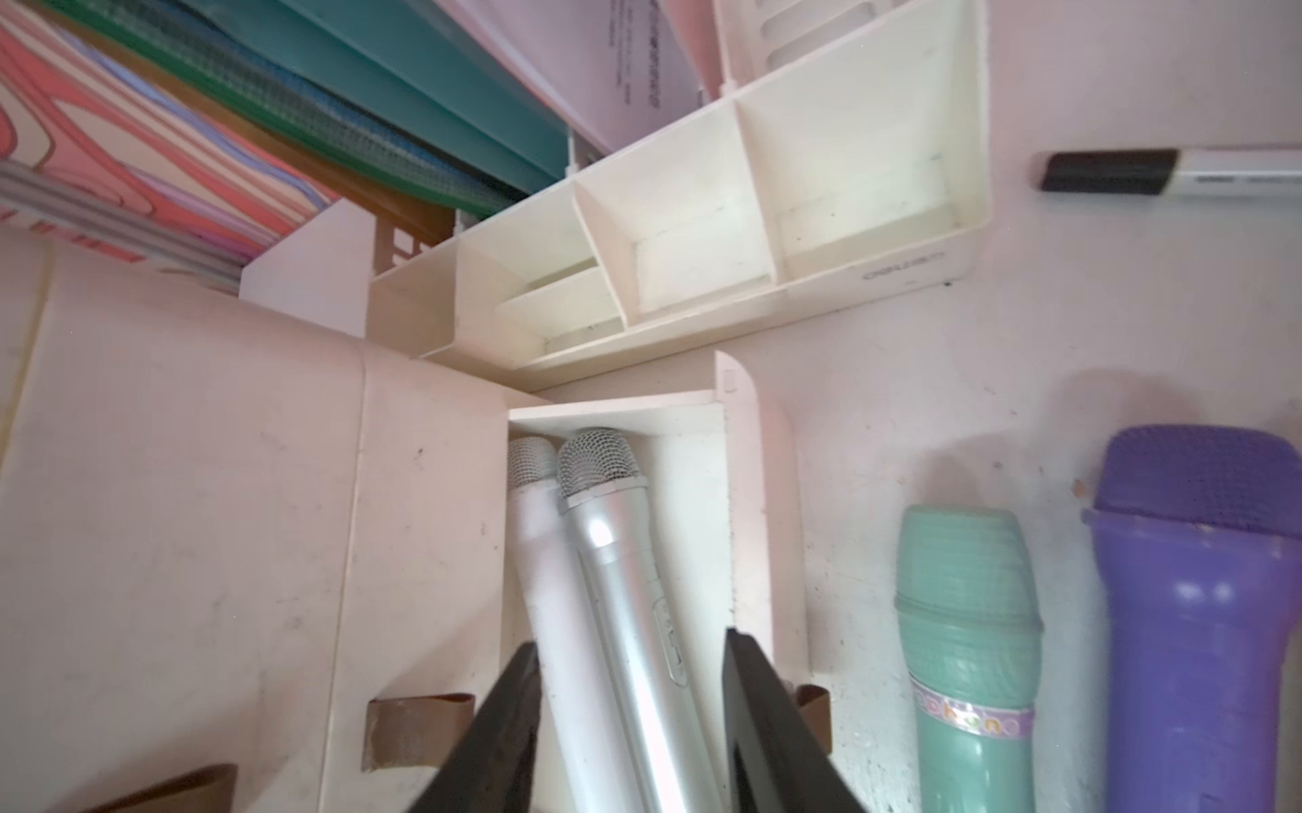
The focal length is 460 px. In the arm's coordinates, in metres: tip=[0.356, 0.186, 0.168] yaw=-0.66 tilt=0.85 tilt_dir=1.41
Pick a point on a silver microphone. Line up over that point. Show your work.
Silver microphone: pixel (620, 576)
Going straight down, the gripper lands at: (742, 612)
Offset right in the image ≈ -0.070 m
Offset up in the image ≈ 0.007 m
Image right, in the arm's axes = (cos(yaw), sin(yaw)) = (cos(-0.66), sin(-0.66)) = (0.790, -0.613)
Image up, in the arm's axes = (-sin(yaw), cos(yaw)) = (0.613, 0.790)
Move = offset right × image right + offset up × image up = -0.070 × (0.790, -0.613) + 0.007 × (0.613, 0.790) = (-0.051, 0.048) m
Target = tip + move = (0.356, 0.186) + (-0.051, 0.048) = (0.305, 0.234) m
Length of the move = √((-0.051)² + 0.048²) = 0.070 m
Lined up before the move (within 0.02 m)? 0.070 ≥ 0.02, so no
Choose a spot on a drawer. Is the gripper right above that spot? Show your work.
Drawer: pixel (746, 493)
Going straight down, the gripper lands at: (742, 612)
Offset right in the image ≈ 0.004 m
Offset up in the image ≈ 0.039 m
Image right, in the arm's axes = (cos(yaw), sin(yaw)) = (cos(-0.66), sin(-0.66)) = (0.790, -0.613)
Image up, in the arm's axes = (-sin(yaw), cos(yaw)) = (0.613, 0.790)
Move = offset right × image right + offset up × image up = 0.004 × (0.790, -0.613) + 0.039 × (0.613, 0.790) = (0.027, 0.028) m
Target = tip + move = (0.356, 0.186) + (0.027, 0.028) = (0.383, 0.214) m
Length of the move = √(0.027² + 0.028²) = 0.039 m
Lined up (within 0.02 m)? 0.039 ≥ 0.02, so no
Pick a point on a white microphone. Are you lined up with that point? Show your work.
White microphone: pixel (542, 564)
Going straight down, the gripper lands at: (742, 612)
Offset right in the image ≈ -0.113 m
Offset up in the image ≈ 0.011 m
Image right, in the arm's axes = (cos(yaw), sin(yaw)) = (cos(-0.66), sin(-0.66)) = (0.790, -0.613)
Image up, in the arm's axes = (-sin(yaw), cos(yaw)) = (0.613, 0.790)
Move = offset right × image right + offset up × image up = -0.113 × (0.790, -0.613) + 0.011 × (0.613, 0.790) = (-0.083, 0.078) m
Target = tip + move = (0.356, 0.186) + (-0.083, 0.078) = (0.273, 0.264) m
Length of the move = √((-0.083)² + 0.078²) = 0.114 m
Lined up (within 0.02 m)? 0.114 ≥ 0.02, so no
